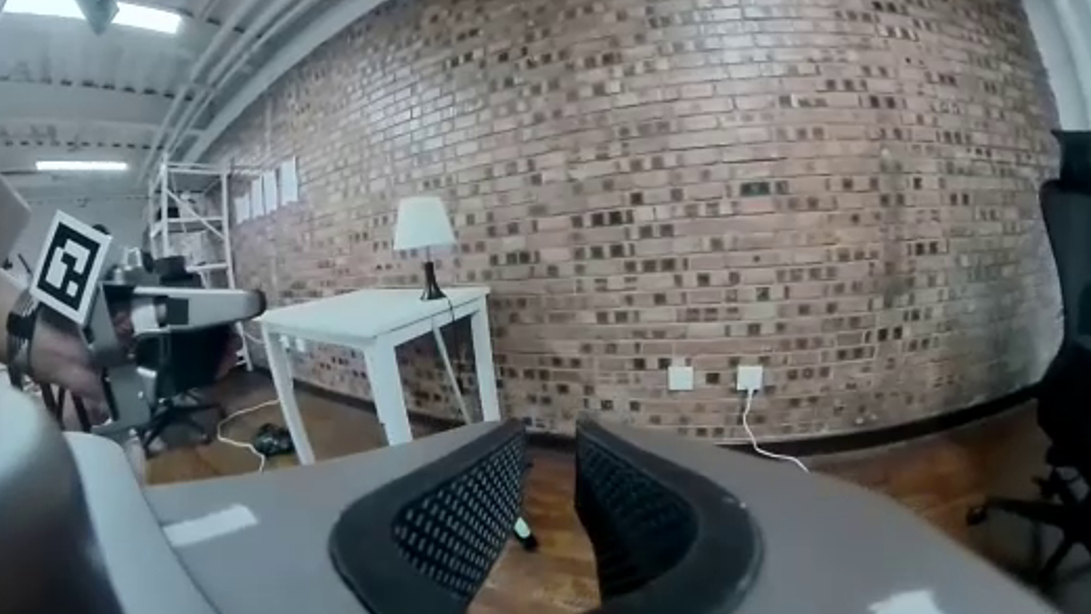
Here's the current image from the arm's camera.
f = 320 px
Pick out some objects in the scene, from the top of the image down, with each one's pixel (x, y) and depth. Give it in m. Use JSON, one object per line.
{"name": "white table lamp", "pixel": [421, 221], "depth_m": 1.008}
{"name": "white table", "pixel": [373, 323], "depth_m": 0.785}
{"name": "white wall socket", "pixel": [750, 378], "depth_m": 1.010}
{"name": "white wall socket", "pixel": [681, 378], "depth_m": 1.093}

